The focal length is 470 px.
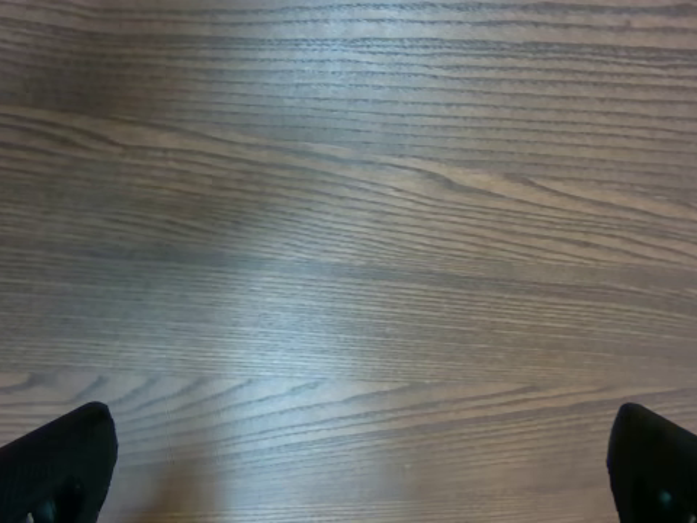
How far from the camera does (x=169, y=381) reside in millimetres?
316

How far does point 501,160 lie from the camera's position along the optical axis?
0.301 meters

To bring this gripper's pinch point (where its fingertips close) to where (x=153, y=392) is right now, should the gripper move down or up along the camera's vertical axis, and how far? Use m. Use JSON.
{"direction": "down", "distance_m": 0.054}

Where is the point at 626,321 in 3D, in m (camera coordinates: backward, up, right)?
(-0.375, -0.049, 0.224)

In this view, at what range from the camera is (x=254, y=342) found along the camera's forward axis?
1.041 feet

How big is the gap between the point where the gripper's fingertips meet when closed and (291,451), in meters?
0.289

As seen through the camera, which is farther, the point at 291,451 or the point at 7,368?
the point at 291,451

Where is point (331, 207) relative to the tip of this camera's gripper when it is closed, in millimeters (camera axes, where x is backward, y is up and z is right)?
(-197, 67, -10)

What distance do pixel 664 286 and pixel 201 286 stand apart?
35.0 cm

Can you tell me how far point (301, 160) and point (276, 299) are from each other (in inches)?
3.62

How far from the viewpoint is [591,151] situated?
311mm

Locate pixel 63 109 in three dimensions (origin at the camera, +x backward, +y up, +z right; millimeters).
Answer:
(-244, 79, -148)

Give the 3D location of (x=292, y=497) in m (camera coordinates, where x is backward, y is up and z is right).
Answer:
(-0.378, -0.190, -0.045)

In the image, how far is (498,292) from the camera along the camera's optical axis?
1.115ft

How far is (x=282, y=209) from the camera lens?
286 millimetres

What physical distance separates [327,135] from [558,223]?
6.83 inches

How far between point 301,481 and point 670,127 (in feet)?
1.225

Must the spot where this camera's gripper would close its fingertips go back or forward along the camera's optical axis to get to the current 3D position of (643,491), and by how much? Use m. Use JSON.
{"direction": "back", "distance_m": 0.021}

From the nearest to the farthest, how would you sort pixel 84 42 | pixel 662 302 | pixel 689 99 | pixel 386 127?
pixel 84 42
pixel 386 127
pixel 689 99
pixel 662 302

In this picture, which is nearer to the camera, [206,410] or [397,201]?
[397,201]

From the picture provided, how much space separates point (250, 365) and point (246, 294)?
0.054 metres

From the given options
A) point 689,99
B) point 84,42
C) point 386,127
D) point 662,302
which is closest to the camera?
point 84,42

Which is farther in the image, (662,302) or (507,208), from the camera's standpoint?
(662,302)

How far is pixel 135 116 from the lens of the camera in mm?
252

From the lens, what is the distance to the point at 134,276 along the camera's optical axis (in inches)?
11.20

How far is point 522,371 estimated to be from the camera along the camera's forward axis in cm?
37.4

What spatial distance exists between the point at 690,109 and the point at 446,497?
1.172ft
